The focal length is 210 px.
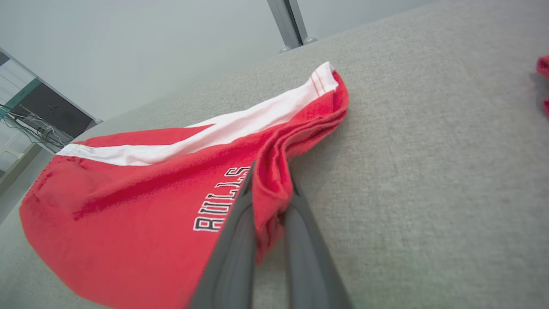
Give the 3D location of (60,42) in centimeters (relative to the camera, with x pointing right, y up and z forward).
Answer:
(-71.0, 36.4, 66.1)

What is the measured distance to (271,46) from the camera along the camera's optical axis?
0.576m

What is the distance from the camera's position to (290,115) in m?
0.168

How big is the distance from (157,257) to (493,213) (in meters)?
0.193

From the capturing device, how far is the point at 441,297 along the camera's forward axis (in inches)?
3.31

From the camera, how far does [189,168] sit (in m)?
0.178

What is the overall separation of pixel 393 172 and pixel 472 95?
0.077m

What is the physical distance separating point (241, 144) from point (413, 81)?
14.1cm

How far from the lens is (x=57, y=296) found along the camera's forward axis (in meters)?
0.180

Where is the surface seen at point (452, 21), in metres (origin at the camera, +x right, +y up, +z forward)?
(0.170, 0.124, 0.190)

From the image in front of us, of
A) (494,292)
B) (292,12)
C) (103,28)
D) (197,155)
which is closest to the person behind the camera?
(494,292)

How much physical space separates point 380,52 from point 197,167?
0.202 m

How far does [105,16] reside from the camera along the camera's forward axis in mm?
574

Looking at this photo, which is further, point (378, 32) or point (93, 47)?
point (93, 47)

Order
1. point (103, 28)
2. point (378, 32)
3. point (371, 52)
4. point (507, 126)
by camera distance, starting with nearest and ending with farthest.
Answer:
point (507, 126) → point (371, 52) → point (378, 32) → point (103, 28)

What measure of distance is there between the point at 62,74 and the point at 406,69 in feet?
3.704

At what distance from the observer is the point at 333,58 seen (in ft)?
0.748

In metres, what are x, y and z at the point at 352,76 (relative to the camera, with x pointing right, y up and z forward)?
(0.073, 0.069, 0.191)

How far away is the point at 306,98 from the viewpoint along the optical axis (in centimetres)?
16.5

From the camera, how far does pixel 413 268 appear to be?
94mm

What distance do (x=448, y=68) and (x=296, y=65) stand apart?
0.491 feet

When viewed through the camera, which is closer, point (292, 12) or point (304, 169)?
point (304, 169)

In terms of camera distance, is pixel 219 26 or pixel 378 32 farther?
pixel 219 26
